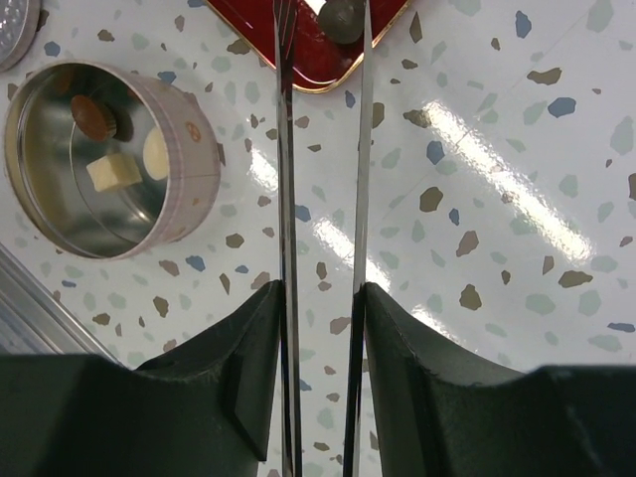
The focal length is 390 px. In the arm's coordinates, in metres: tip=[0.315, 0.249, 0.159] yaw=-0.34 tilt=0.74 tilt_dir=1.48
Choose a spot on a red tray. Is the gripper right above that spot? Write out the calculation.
Red tray: pixel (325, 64)
Spot straight below the gripper: (368, 237)
Error right in the picture ≈ -0.031 m
Error up in the picture ≈ 0.122 m
Picture right, in the arm's axes = (cos(yaw), sin(yaw)) = (cos(-0.34), sin(-0.34)) = (0.943, -0.333)
Picture up, in the arm's axes = (-sin(yaw), cos(yaw)) = (0.333, 0.943)
Move = error right × picture right + error up × picture up = -0.031 × (0.943, -0.333) + 0.122 × (0.333, 0.943) = (0.011, 0.125) m
Target = tip + move = (0.315, 0.249) + (0.011, 0.125) = (0.326, 0.374) m
Length of the move = √(0.011² + 0.125²) = 0.125 m
Lined up (within 0.02 m)? 0.125 ≥ 0.02, so no
